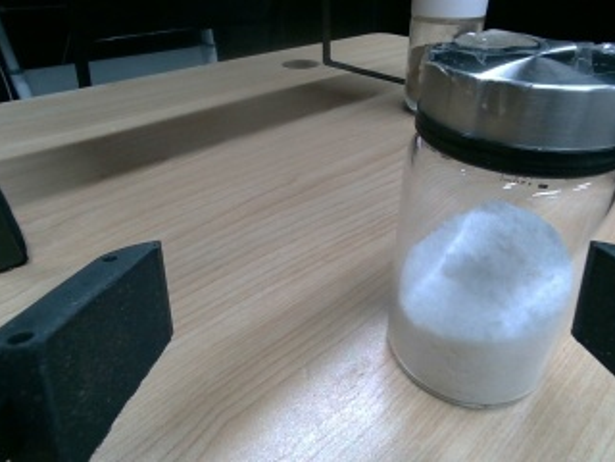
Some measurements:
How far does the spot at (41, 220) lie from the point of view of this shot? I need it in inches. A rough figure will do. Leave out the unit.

11

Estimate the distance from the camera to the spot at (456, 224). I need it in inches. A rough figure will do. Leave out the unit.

5

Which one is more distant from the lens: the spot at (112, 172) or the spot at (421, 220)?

spot at (112, 172)

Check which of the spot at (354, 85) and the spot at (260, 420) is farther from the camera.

spot at (354, 85)

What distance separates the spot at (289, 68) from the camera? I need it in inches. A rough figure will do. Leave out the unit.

25

